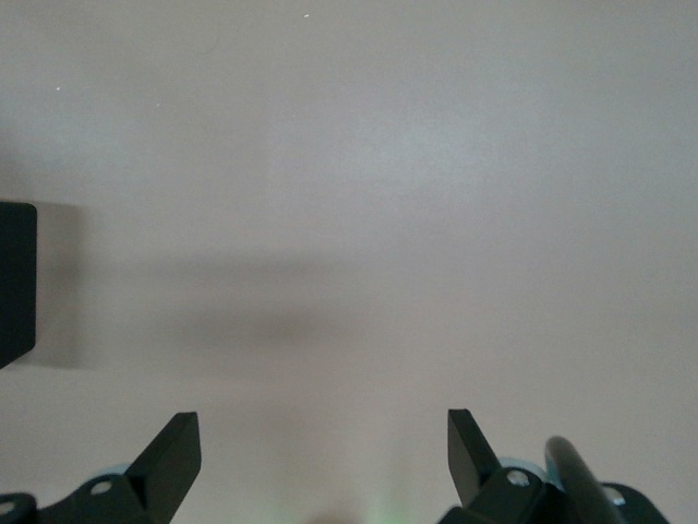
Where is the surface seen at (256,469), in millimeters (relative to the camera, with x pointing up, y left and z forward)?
(-332, 153, 675)

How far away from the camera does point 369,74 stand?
0.584 meters

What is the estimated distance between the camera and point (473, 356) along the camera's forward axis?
64.7cm

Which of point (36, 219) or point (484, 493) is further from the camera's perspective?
point (36, 219)

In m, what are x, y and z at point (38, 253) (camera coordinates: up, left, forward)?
(0.015, 0.463, 0.618)

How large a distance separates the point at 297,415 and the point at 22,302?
43.0 cm

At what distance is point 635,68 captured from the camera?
58.4 centimetres

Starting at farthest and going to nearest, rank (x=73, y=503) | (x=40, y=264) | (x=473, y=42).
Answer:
(x=40, y=264)
(x=473, y=42)
(x=73, y=503)

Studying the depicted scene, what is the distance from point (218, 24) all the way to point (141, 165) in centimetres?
22.3

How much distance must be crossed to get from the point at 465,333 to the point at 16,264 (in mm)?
644

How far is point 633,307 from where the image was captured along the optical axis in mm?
636

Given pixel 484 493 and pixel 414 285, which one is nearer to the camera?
pixel 484 493

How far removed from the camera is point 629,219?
61.6cm

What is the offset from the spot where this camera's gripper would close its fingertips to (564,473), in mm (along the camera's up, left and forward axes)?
(-58, -131, 72)

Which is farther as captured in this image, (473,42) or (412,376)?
(412,376)

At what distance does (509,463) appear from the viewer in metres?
0.675

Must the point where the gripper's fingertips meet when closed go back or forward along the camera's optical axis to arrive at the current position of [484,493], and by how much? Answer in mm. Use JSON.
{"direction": "back", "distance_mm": 56}

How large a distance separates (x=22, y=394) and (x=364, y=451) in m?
0.544

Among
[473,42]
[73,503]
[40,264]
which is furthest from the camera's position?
[40,264]

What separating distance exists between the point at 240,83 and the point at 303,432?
53.1 centimetres

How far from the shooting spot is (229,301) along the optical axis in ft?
2.077

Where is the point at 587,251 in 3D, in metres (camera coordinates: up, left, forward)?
(0.018, -0.350, 0.623)

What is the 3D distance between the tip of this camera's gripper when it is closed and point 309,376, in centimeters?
50.3

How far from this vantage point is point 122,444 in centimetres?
66.8

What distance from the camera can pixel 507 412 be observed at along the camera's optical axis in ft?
2.170

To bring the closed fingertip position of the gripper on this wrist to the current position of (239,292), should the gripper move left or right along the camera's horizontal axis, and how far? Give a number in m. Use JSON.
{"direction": "left", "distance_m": 0.157}

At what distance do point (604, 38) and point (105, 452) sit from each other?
0.969 meters
